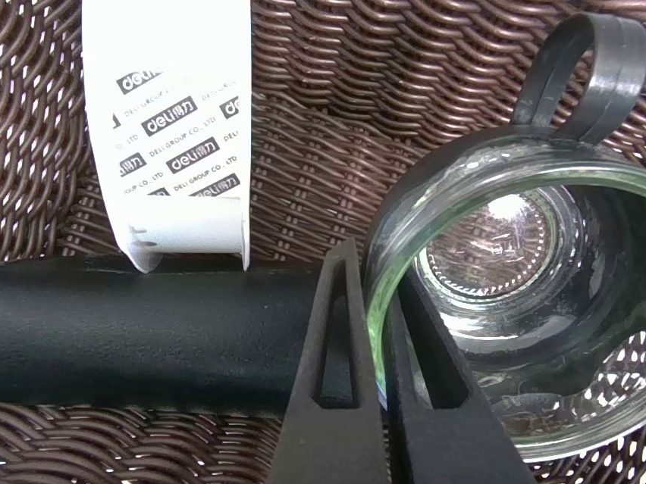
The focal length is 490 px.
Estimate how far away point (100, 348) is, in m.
0.145
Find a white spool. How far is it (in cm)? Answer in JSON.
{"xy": [170, 129], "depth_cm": 11.6}
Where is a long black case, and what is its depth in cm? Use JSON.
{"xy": [136, 334], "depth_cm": 14.6}
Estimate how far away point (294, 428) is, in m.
0.090
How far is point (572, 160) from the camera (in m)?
0.126
